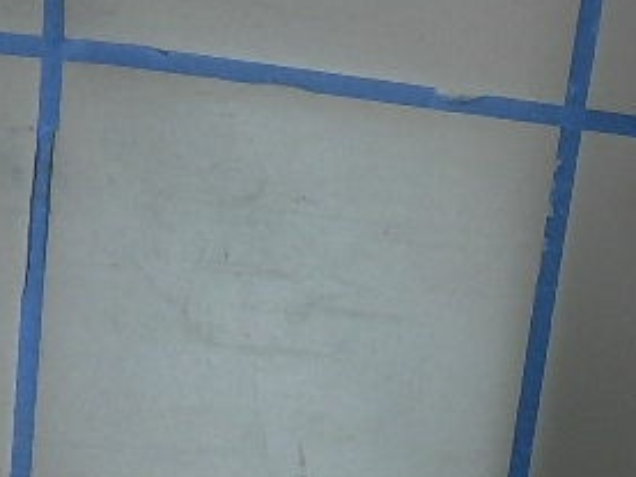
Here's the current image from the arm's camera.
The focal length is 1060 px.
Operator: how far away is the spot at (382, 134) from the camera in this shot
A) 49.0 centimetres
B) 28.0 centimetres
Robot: A
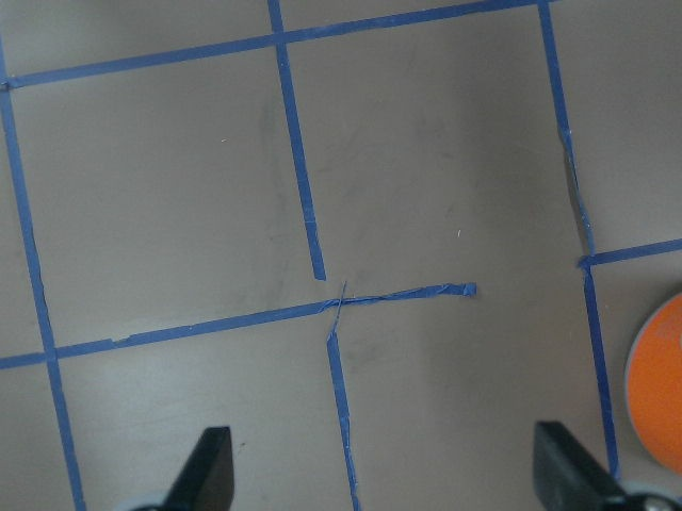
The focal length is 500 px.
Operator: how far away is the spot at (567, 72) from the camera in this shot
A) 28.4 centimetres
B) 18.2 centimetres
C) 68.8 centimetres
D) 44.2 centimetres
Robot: D
